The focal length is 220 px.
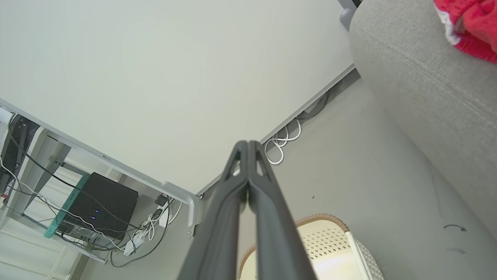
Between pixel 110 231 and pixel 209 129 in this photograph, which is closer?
pixel 209 129

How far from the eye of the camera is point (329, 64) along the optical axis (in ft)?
2.332

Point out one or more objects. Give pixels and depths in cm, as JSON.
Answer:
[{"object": "seat", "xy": [435, 92], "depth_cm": 20.8}]

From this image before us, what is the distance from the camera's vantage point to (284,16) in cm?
61.0

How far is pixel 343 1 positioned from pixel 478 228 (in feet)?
2.005

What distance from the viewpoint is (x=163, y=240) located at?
123.1 centimetres

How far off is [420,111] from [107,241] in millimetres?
2071

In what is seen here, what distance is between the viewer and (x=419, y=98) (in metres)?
0.234

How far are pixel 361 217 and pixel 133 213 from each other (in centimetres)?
204.7

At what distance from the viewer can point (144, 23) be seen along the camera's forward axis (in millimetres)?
595

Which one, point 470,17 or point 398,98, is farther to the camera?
point 398,98

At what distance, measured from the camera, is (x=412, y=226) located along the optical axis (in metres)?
0.430

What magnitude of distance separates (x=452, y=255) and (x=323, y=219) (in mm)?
223

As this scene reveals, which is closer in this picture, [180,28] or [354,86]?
[180,28]

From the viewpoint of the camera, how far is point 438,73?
203 millimetres

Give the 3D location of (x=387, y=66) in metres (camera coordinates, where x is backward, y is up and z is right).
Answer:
(-0.284, 0.098, 0.185)

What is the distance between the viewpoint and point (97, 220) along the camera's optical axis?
159.8 cm

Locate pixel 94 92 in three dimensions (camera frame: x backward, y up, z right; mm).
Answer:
(-708, 157, -508)
